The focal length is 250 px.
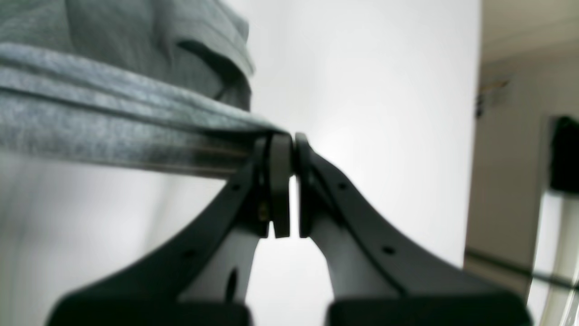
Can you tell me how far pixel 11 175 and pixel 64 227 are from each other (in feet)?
0.17

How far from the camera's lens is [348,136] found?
0.29 metres

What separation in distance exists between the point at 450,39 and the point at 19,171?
505 millimetres

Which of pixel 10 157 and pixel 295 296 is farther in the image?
pixel 295 296

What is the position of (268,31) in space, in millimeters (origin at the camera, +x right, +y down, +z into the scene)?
(-22, -135, 253)

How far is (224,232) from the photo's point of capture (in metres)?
0.07

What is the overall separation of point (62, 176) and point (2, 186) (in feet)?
0.12

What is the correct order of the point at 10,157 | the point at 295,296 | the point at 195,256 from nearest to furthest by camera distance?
the point at 195,256
the point at 10,157
the point at 295,296

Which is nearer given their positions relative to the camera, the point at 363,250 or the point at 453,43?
the point at 363,250

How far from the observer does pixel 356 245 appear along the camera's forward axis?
0.06m

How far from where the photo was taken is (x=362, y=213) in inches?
2.80

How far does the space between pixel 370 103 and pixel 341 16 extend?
10.5 centimetres

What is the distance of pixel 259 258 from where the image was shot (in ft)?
0.85

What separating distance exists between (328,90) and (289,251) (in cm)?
18.4

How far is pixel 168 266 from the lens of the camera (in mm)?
54

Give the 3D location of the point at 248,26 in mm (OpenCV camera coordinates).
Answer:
(-42, -135, 244)

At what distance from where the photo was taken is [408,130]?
1.077ft

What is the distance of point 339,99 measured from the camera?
286mm

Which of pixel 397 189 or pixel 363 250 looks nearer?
pixel 363 250

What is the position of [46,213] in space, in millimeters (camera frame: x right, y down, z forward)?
(-191, 40, 192)

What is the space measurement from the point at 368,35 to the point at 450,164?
0.22 metres

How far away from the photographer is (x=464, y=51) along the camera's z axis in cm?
37.0

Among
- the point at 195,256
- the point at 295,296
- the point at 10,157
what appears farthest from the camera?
the point at 295,296
